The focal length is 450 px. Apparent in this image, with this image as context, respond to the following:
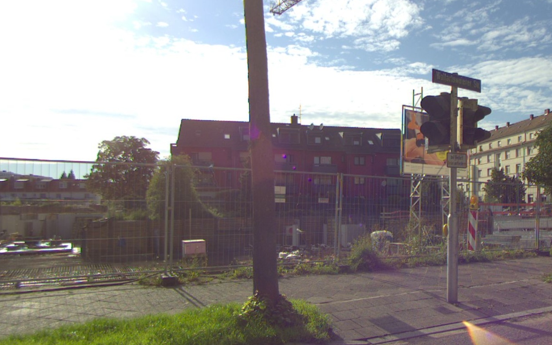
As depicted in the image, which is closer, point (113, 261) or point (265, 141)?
point (265, 141)

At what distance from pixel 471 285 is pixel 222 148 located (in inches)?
2212

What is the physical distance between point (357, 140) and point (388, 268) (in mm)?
57745

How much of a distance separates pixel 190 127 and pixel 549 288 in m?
60.2

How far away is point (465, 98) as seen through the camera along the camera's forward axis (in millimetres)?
6624

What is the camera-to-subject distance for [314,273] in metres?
8.57

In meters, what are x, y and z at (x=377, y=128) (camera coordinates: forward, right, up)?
(70.49, 16.27, 6.79)

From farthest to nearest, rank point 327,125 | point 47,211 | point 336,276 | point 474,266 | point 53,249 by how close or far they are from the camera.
1. point 327,125
2. point 47,211
3. point 53,249
4. point 474,266
5. point 336,276

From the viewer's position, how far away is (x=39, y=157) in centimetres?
730

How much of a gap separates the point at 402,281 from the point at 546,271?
3271 mm

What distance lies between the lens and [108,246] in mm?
40017

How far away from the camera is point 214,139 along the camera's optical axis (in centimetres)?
6190

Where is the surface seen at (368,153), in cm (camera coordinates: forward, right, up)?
(6450, 1361, 265)

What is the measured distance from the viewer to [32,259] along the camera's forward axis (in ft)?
114

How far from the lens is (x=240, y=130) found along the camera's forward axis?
63025mm

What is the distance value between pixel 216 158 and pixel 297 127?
1189 cm

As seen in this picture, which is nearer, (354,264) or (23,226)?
(354,264)

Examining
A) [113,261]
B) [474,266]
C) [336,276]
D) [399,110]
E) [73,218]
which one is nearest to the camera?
[336,276]

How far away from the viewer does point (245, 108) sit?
5.40 meters

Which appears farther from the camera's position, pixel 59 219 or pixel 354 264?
pixel 59 219

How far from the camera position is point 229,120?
6758cm

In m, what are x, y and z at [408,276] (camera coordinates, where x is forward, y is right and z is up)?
(8.11, 2.51, -1.89)

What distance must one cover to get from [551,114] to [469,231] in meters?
39.4
